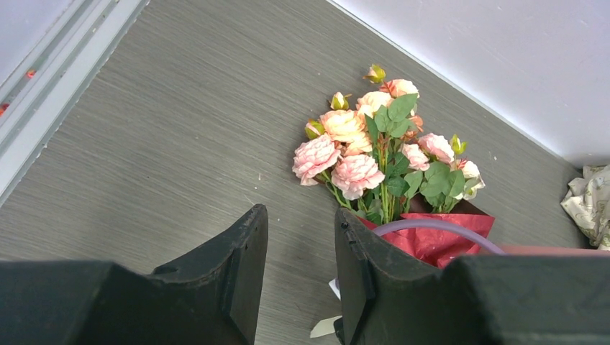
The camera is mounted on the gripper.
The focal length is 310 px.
(1) What's the flower at pixel 359,176's width (centimetres)? Roughly is fine. Number only.
Solution: 6
(2) Tell me the distance from the camera to the flower at pixel 359,176. Measure in centimetres. Roughly is fine. Number only.
Solution: 43
